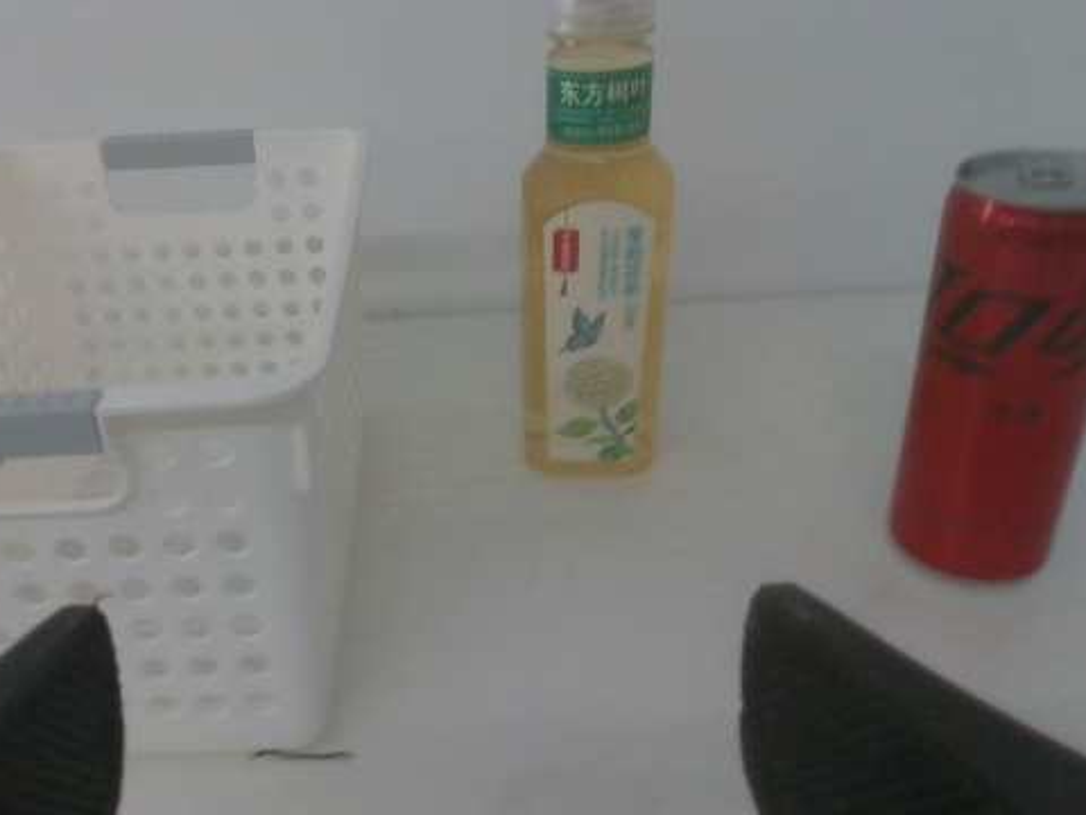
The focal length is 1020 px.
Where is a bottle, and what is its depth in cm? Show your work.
Pixel: (596, 177)
Edge pixels: (523, 237), (668, 237)
Size in pixels = 668 - 523 = 145 px
Physical size: about 5.7 cm
Distance = focal length * physical size / size in pixels = 1020 * 5.7 / 145 = 40.1 cm
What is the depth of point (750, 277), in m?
0.63
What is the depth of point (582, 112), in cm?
39.0
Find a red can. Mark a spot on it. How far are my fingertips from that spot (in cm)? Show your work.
Where the fingertips would meet: pixel (433, 675), depth: about 11.9 cm
Red can: pixel (1028, 245), depth: about 31.6 cm
Ahead = object depth - fingertip depth = 31.6 - 11.9 = 19.7 cm
Right of the fingertips: about 18.9 cm
Down from the fingertips: about -8.1 cm
Distance = sqrt(ahead^2 + right^2 + down^2) = sqrt(19.7^2 + 18.9^2 + (-8.1)^2) = 28.5 cm
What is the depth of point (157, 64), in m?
0.56
